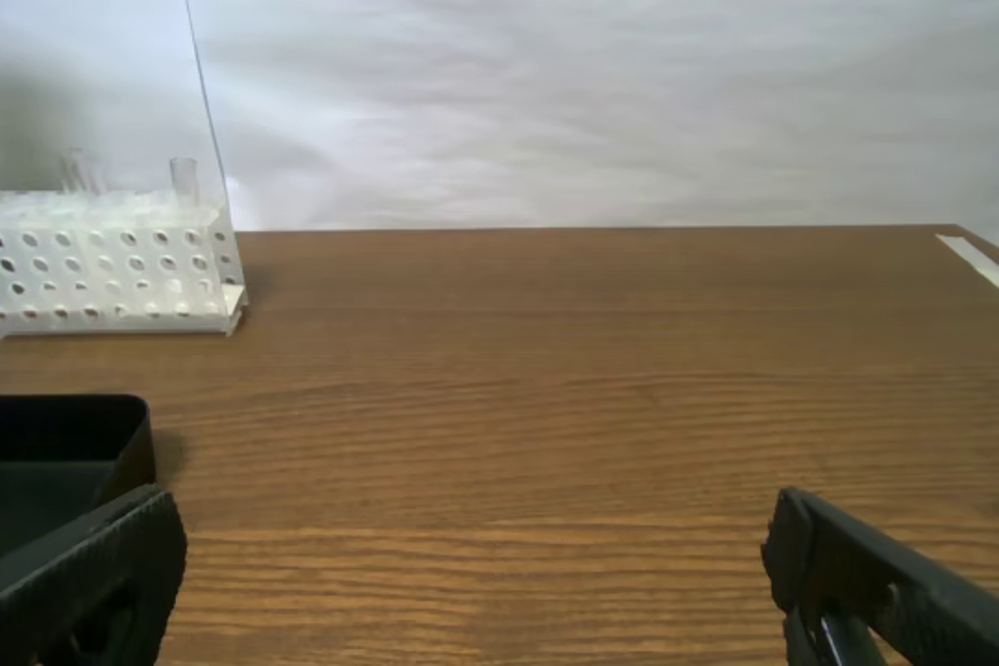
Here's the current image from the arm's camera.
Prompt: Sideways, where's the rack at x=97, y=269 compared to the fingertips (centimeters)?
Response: left: 28.7

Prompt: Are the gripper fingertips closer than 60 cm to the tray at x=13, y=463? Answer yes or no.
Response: Yes.

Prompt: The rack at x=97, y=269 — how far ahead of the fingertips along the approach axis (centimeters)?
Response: 29.5

